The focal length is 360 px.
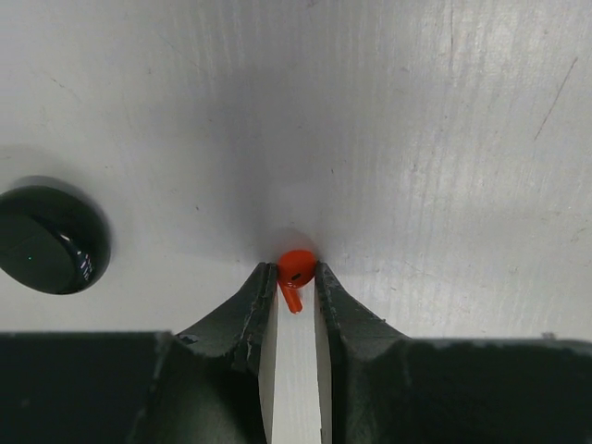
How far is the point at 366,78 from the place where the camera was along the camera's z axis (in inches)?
4.33

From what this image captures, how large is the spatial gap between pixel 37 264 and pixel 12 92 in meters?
0.066

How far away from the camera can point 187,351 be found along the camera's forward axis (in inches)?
1.57

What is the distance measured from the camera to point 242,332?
7.6 cm

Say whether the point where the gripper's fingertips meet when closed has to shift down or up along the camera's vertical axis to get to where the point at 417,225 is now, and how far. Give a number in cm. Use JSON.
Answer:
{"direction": "up", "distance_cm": 1.8}

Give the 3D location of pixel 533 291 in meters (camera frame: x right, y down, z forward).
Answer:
(0.094, 0.026, 0.143)

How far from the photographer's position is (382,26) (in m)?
0.102

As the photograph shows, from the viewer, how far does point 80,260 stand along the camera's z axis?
14.4cm

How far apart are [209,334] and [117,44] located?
9.7cm

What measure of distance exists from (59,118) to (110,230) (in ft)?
0.158

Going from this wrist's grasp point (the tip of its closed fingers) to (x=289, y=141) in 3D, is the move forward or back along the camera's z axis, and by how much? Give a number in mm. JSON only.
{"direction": "back", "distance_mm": 26}

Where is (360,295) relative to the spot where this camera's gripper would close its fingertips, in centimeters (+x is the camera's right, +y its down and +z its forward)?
(2.7, 1.2, 0.6)

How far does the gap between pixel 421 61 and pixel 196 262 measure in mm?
115

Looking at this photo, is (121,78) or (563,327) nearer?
(121,78)

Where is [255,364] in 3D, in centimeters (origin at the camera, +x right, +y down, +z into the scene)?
(-0.8, 2.6, 6.8)

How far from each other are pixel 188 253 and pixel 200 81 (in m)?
0.072

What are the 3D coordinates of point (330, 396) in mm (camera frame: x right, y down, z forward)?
(5, 26, 55)

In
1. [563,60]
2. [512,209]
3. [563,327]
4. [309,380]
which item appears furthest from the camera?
[309,380]

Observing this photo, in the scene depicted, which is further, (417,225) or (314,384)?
(314,384)

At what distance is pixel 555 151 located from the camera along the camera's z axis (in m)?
0.114

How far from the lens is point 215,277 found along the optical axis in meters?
0.161

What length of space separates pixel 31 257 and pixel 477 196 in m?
0.171

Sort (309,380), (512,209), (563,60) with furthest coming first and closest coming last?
(309,380)
(512,209)
(563,60)

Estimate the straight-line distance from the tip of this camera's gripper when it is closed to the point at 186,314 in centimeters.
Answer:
6.5

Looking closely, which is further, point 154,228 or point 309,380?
point 309,380

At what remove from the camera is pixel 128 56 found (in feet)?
0.379

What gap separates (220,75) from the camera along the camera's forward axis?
0.377 feet
